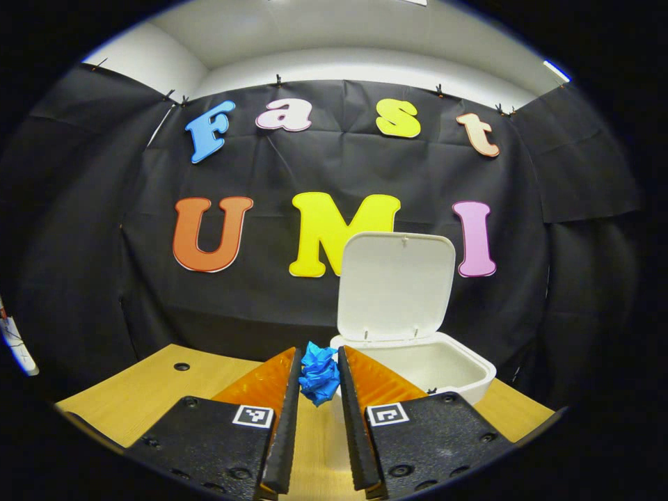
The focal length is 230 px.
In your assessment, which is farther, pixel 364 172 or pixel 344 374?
pixel 364 172

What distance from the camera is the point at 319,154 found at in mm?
682

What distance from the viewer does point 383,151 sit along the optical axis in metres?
0.687

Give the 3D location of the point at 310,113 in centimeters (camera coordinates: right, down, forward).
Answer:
(-8.0, -59.5, 69.3)

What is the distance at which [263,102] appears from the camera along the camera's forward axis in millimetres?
680

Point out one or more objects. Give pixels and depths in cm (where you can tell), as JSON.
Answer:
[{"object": "blue crumpled paper", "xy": [319, 371], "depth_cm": 10.6}, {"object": "white desktop garbage bin", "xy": [470, 379]}]

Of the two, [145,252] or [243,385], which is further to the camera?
[145,252]

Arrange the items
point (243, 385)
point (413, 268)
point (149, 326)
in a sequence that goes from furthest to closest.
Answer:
point (149, 326)
point (413, 268)
point (243, 385)

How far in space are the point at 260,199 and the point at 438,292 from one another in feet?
1.901

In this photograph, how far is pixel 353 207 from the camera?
0.681 metres

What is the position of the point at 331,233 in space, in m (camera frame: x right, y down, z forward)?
(-0.007, -0.059, 0.674)

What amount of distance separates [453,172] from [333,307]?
0.649 meters

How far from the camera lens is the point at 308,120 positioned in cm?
69.0

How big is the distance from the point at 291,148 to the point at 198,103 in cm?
53.6

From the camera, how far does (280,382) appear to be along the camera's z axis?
0.277 feet

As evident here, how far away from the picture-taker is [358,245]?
12.40 inches

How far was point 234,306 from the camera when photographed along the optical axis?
24.32 inches

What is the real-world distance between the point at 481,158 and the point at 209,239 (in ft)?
3.270
